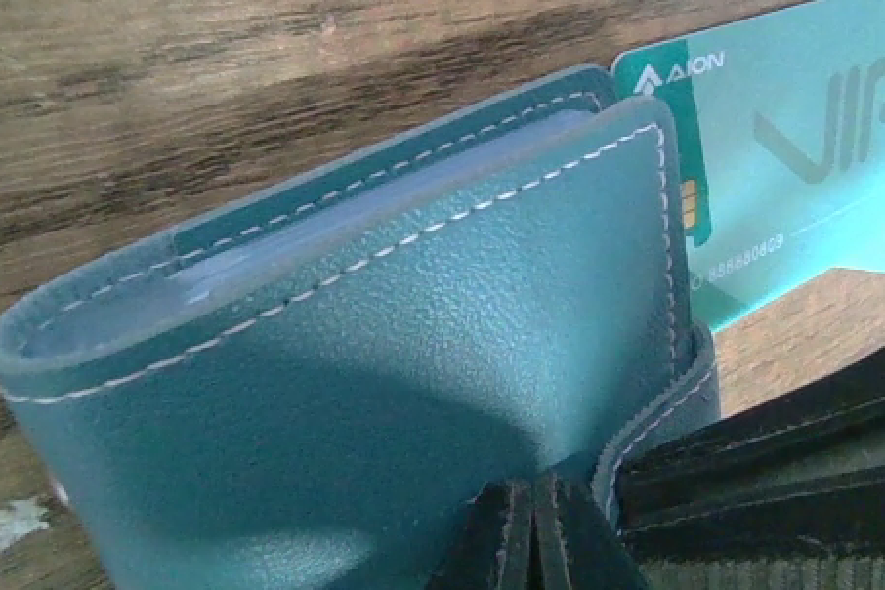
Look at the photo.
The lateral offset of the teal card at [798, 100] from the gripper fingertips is 4.6 cm right.
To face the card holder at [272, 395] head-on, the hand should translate 2.4 cm left and 3.0 cm up.
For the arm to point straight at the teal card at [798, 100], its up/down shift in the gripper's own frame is 3.9 cm up.
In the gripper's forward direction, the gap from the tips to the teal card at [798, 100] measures 5.9 cm.
